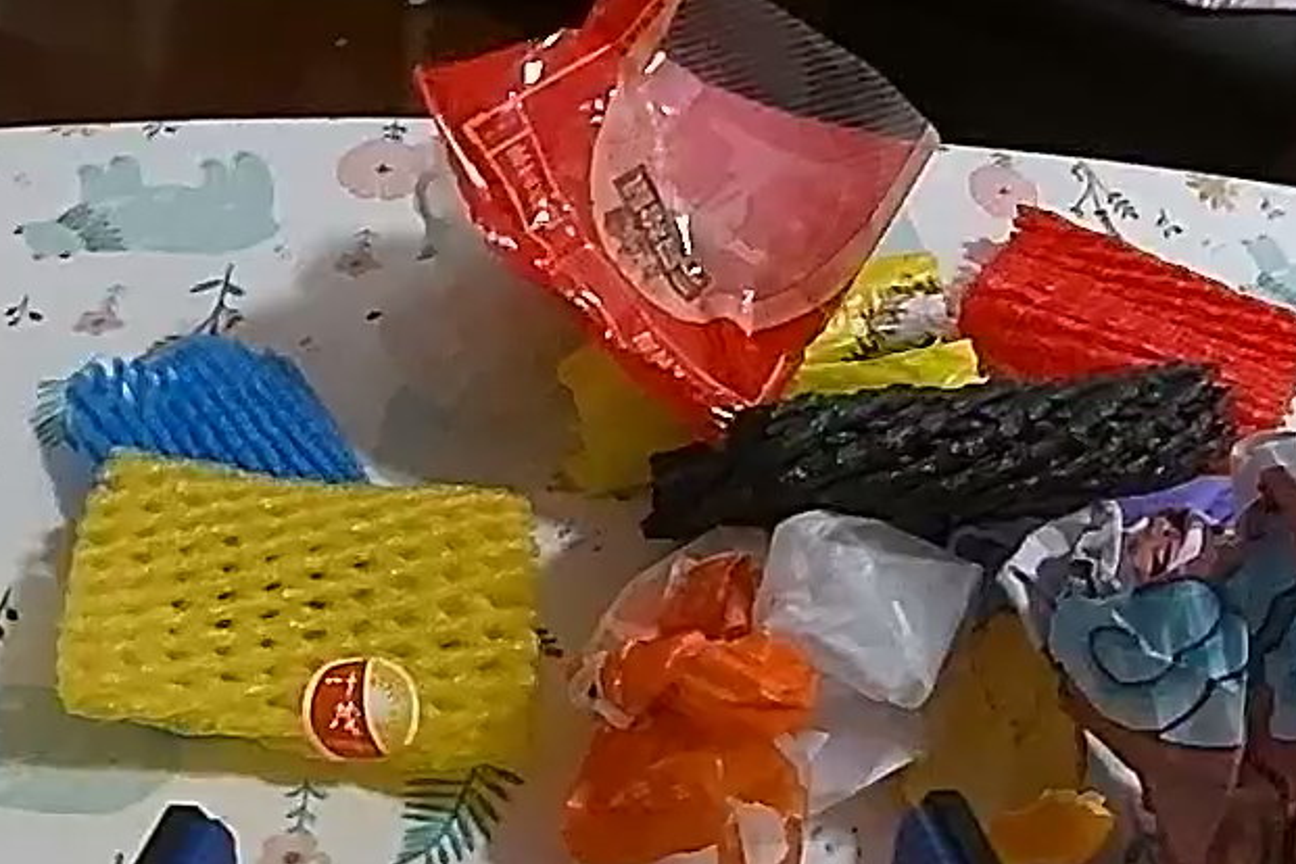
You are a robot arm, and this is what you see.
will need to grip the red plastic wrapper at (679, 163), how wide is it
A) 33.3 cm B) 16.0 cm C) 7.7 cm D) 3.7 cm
C

